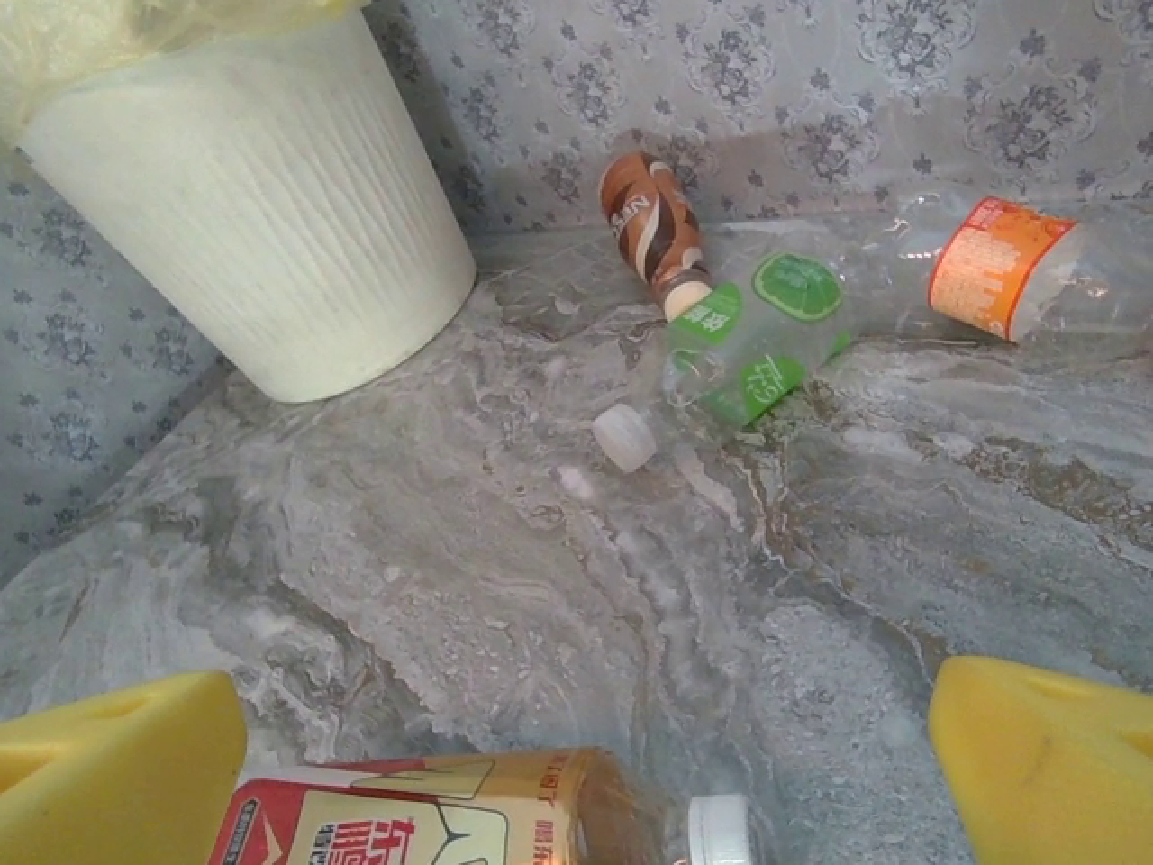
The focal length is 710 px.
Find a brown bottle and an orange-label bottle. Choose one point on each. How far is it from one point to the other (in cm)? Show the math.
Brown bottle: pixel (654, 224), depth ≈ 45.4 cm
Orange-label bottle: pixel (982, 271), depth ≈ 32.0 cm
Gap in the image plane ≈ 14.9 cm
Depth gap = 45.4 − 32.0 = 13.4 cm
Total distance = √(gap in the image plane² + depth gap²) = √(14.9² + 13.4²) = 20.0 cm
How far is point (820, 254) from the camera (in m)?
0.363
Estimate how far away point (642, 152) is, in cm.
55.2
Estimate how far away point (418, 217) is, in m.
0.528
